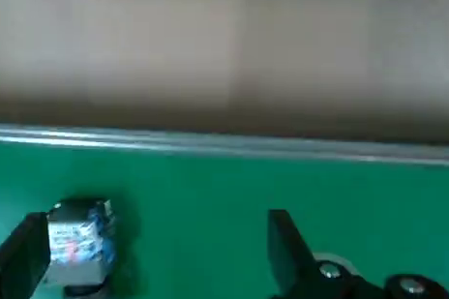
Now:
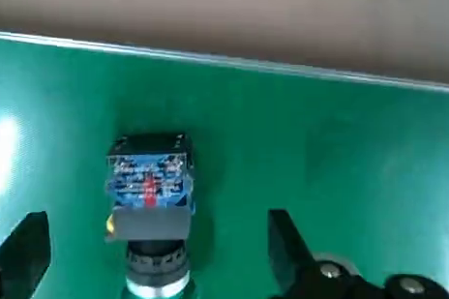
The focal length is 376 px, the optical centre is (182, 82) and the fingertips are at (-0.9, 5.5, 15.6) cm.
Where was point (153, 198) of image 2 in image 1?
[75, 255]
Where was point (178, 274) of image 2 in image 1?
out of view
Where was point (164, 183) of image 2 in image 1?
[80, 244]
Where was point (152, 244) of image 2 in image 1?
[79, 287]
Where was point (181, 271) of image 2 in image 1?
out of view
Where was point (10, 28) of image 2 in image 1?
out of view
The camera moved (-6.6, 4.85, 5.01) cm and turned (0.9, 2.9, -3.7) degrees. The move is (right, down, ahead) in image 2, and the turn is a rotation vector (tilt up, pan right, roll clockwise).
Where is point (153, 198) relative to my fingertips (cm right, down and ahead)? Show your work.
Match in image 1: (75, 255)
Lens distortion: small
With the camera's turn undone = (75, 255) rotated by (-0.9, -2.9, 3.7) degrees = (42, 257)
Parallax in x = 42 − 153 = -111 px
Pixels from centre = 42 − 182 = -140 px
Depth = (focal length × move right − pixels from centre × move ahead) ÷ parallax = (376 × (-6.6) − (-140) × 5.01) ÷ (-111) = (-2481.6 − (-701.4)) ÷ (-111) = -1780.2 ÷ (-111) = 16.0 cm
Right of the camera = (x − centre x) × depth ÷ focal length = (153 − 182) × 16.0 ÷ 376 = -1.2 cm
Down from the camera = (y − centre y) × depth ÷ focal length = (198 − 82) × 16.0 ÷ 376 = 4.9 cm
From the fingertips = (right, down, depth) − fingertips = (-1.2, 4.9, 16.0) − (-0.9, 5.5, 15.6) = (-0.3, -0.6, 0.4) cm
Would the fingertips close on that exact spot? yes
